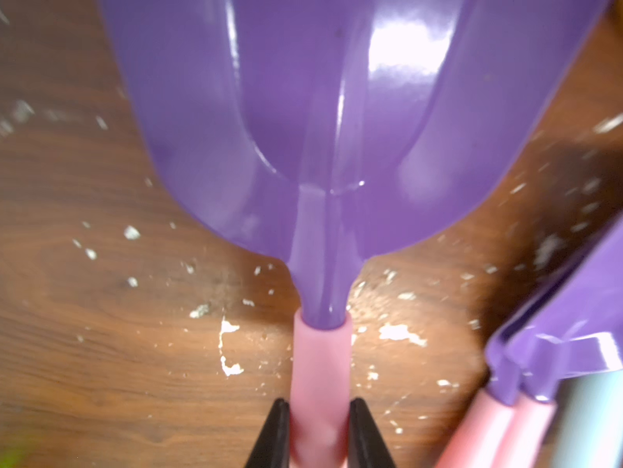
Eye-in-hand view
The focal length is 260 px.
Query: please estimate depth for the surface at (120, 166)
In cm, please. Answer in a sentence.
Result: The camera is 9.9 cm from the surface at (120, 166).
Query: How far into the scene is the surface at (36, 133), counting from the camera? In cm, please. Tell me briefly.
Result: Maybe 9.3 cm.
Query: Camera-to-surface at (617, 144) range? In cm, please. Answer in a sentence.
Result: The surface at (617, 144) sits about 11.7 cm away.
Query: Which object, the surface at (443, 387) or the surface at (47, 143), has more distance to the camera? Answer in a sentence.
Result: The surface at (443, 387) is deeper.
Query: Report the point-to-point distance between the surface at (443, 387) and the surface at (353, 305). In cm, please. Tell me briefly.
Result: Estimated: 7.9 cm.
